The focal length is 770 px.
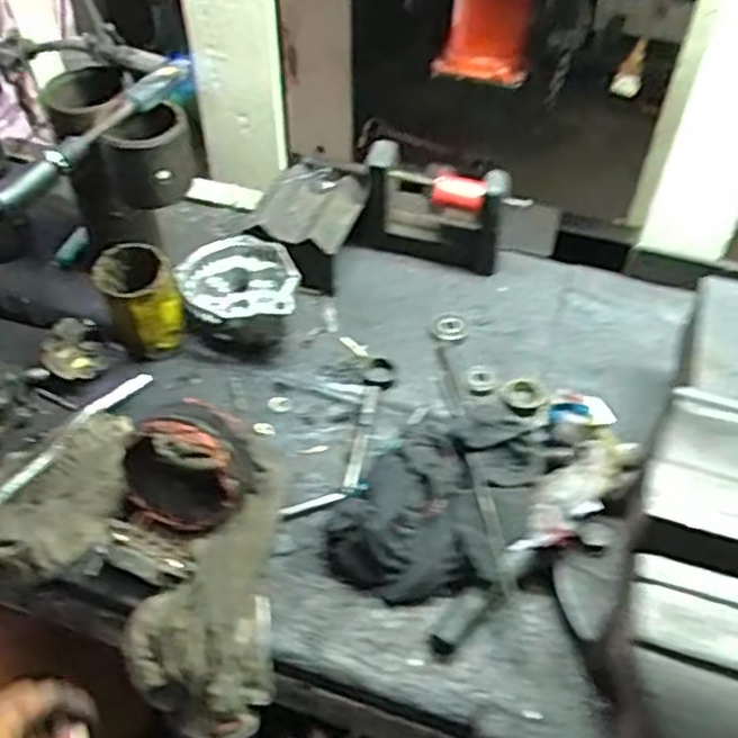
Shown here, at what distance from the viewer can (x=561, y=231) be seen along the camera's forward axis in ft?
4.45

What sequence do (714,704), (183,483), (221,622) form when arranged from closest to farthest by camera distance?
(714,704), (221,622), (183,483)

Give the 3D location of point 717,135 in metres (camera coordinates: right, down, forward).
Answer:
(0.422, -0.283, 0.940)

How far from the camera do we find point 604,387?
873 millimetres

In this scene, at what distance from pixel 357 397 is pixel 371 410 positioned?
2.3cm

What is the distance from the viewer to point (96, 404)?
84.4cm

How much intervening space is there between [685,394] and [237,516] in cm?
40.5

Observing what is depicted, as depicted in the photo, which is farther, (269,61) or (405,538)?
(269,61)

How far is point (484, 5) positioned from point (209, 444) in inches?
27.84

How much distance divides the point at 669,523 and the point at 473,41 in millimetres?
830

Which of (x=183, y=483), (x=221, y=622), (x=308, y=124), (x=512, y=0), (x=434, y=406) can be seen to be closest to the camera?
(x=221, y=622)

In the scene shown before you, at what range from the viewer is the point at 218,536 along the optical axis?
714mm

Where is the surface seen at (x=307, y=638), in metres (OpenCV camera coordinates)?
(-0.054, 0.238, 0.683)

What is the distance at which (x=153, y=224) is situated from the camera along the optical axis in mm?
973

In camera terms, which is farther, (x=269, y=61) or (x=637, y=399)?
(x=269, y=61)

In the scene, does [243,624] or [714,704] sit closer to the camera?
[714,704]

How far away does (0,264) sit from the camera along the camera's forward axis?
97.8 centimetres

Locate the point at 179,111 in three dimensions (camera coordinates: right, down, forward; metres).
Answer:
(-0.192, -0.260, 0.784)

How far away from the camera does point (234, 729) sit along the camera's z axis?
681 mm

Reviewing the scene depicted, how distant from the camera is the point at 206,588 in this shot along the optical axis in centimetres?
67.3

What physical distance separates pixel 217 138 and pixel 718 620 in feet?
3.29

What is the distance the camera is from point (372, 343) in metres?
0.91

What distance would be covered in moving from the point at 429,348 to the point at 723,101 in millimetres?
459
